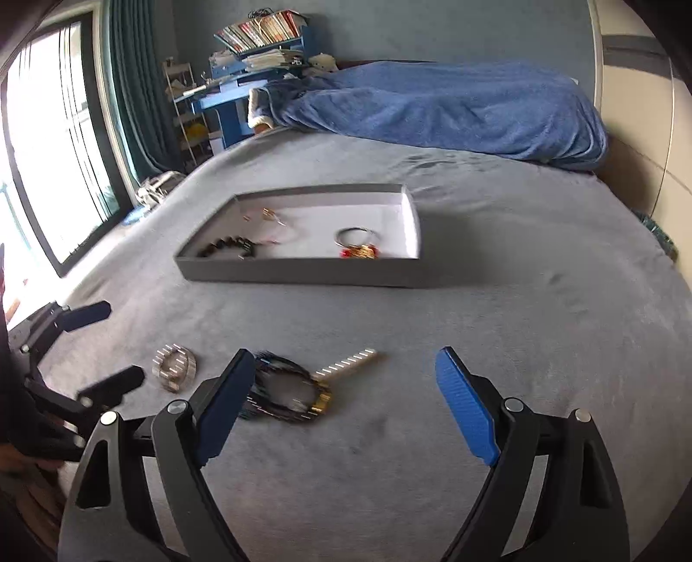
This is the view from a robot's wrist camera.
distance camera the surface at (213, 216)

370 mm

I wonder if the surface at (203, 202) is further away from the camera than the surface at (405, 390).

Yep

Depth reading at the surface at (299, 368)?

205 mm

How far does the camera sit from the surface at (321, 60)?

1185 mm

